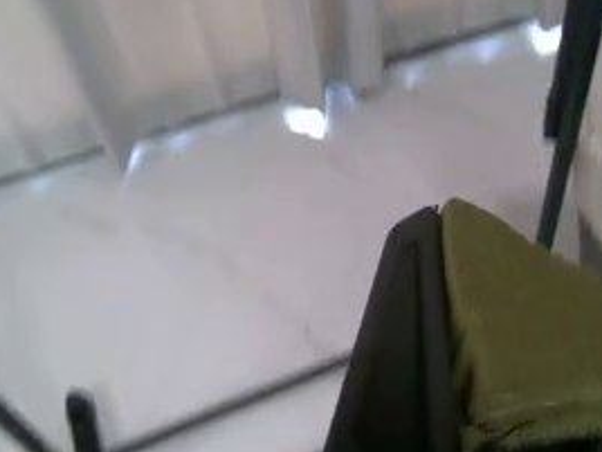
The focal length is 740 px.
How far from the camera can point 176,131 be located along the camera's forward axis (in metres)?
1.597

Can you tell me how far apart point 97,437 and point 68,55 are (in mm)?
658

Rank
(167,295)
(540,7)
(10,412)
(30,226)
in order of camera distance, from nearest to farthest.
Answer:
(10,412) → (167,295) → (30,226) → (540,7)

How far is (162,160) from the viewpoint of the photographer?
1.563 m

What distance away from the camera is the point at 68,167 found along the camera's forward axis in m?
1.567

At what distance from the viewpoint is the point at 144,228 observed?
1.445 metres

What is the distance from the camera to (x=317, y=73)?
151.4 centimetres

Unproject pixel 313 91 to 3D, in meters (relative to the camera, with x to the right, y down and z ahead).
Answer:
(0.033, -0.283, 1.546)

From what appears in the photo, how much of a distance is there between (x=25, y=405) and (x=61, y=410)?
62mm

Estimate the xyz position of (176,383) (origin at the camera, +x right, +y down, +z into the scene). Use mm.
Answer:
(-199, 260, 1218)

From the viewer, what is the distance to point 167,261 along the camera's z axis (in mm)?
1385

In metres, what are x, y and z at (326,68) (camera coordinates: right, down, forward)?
(0.062, -0.333, 1.555)

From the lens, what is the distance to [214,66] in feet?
5.068

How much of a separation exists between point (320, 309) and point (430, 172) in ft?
1.266

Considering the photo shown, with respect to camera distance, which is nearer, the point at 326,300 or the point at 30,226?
the point at 326,300

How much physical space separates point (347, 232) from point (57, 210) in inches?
22.89

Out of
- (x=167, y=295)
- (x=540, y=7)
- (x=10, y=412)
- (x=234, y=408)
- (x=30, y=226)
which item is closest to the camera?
(x=10, y=412)

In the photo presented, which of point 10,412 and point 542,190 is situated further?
point 542,190

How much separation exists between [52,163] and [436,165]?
791 mm

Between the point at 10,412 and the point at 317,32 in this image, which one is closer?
the point at 10,412

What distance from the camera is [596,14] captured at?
2.388ft

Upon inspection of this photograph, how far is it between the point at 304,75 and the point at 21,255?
2.153ft

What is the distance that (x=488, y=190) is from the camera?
55.38 inches
